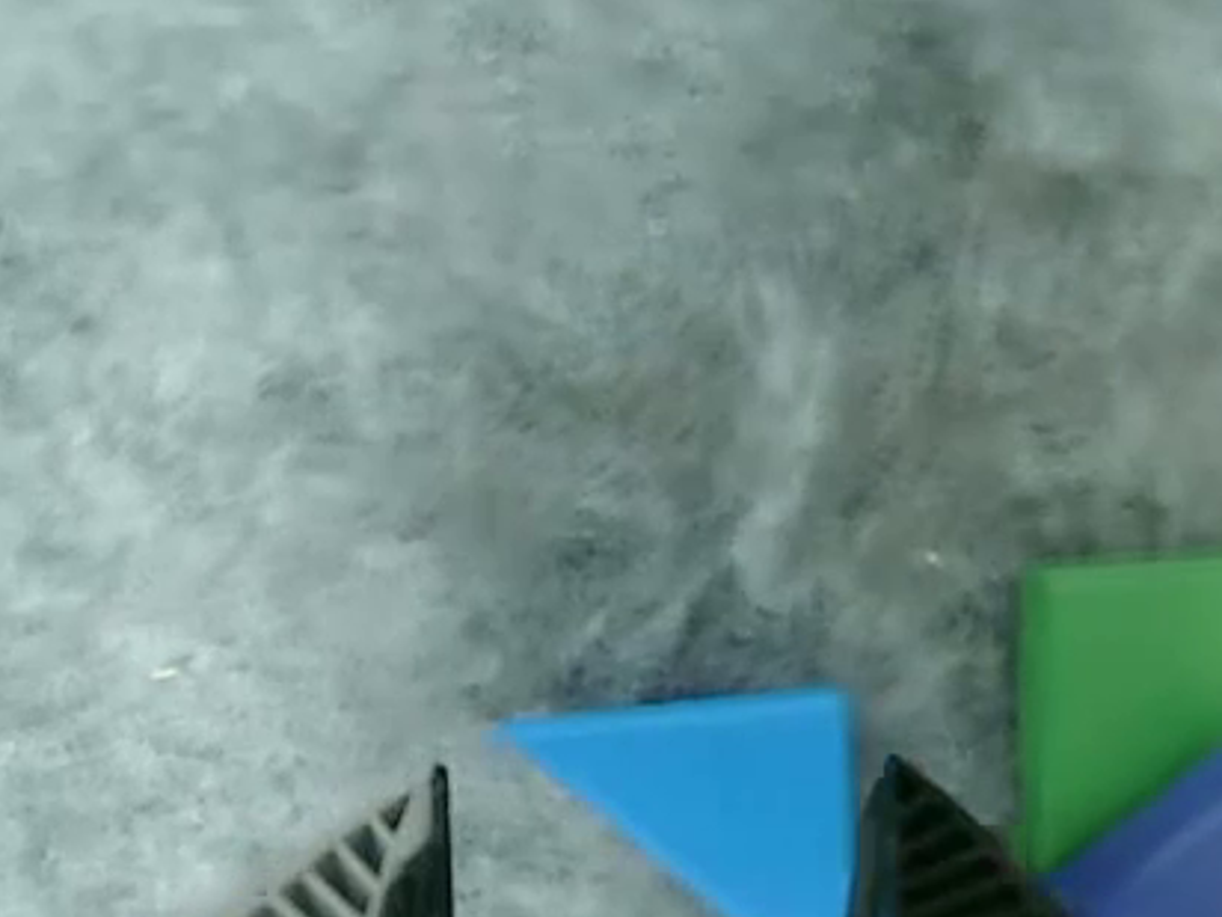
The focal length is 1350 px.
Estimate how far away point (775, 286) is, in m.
0.128
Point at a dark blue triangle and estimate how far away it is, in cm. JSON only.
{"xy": [1176, 888], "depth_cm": 12.3}
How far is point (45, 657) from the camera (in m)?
0.132
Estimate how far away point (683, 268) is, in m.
0.128
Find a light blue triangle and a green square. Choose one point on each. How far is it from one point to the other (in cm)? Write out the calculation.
Light blue triangle: at (734, 790), depth ≈ 12.7 cm
Green square: at (1149, 657), depth ≈ 12.7 cm
Difference in the image plane ≈ 4.1 cm
Depth difference = 12.7 − 12.7 = 0.0 cm
Straight-line distance = √(difference in the image plane² + depth difference²) = √(4.1² + 0.0²) = 4.1 cm
